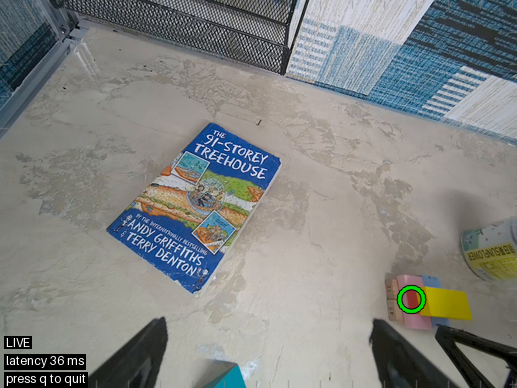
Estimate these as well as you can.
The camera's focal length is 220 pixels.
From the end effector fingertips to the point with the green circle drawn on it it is 27.4 cm.
